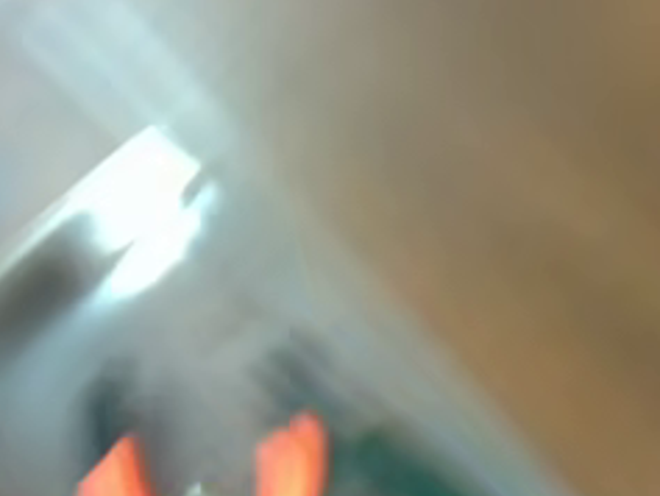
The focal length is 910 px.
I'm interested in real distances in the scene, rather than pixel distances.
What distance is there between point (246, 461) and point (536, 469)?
0.099 m

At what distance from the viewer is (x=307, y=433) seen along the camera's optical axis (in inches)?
12.35

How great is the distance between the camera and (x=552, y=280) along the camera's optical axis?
1.032 feet

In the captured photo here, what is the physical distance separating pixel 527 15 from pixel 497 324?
12.0 cm

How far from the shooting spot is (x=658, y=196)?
0.316m

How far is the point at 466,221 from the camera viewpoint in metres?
0.324

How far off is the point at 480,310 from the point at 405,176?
5.7 cm

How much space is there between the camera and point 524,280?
12.44 inches

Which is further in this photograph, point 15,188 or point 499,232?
point 15,188

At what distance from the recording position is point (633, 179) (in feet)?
1.047

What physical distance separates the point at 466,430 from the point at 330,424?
47mm

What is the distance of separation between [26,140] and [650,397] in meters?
0.247

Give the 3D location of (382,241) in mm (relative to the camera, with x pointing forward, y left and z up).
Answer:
(327, -20, 2)

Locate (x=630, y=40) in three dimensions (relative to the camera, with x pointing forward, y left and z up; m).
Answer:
(0.332, -0.115, 0.079)

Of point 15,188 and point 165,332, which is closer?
point 165,332

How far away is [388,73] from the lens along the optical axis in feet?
1.125

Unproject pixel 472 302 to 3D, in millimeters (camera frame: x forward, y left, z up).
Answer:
(317, -51, -19)

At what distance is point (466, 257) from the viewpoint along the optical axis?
0.321 meters

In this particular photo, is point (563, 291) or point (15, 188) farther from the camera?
point (15, 188)

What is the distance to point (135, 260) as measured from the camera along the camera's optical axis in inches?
13.33

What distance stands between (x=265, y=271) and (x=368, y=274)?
0.121 ft
